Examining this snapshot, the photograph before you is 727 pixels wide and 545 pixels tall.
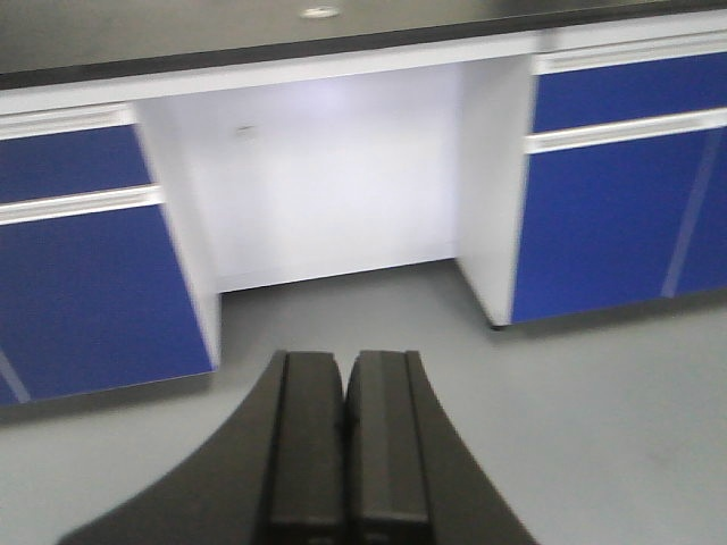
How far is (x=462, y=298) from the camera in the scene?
4.856 feet

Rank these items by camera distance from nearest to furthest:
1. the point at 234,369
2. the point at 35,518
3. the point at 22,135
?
the point at 22,135 → the point at 35,518 → the point at 234,369

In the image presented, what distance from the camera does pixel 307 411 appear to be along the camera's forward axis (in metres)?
0.098

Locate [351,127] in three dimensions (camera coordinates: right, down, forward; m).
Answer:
(0.003, -0.271, 1.264)

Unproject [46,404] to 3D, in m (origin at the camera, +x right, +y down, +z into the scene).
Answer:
(-0.680, 0.352, 1.263)

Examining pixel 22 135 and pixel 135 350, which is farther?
pixel 135 350

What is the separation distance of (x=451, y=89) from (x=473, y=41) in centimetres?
39.2

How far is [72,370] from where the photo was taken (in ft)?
3.500

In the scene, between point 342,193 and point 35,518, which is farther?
point 342,193

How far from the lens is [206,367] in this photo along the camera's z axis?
115.3 centimetres

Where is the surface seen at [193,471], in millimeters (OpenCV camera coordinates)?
(-21, 30, 76)

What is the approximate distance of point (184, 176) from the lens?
1157mm

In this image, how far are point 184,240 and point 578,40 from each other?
747 millimetres

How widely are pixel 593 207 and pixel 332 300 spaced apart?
0.695 meters

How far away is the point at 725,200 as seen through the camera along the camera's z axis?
3.644ft

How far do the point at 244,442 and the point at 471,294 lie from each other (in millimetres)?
1436

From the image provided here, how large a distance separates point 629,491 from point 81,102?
45.63 inches

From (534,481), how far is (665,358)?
0.461m

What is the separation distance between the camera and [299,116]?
4.015 ft

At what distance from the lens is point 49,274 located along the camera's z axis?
0.969 metres

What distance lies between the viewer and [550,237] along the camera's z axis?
3.679ft

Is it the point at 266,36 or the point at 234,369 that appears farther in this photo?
the point at 234,369

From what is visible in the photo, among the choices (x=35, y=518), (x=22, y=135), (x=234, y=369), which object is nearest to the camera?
(x=22, y=135)
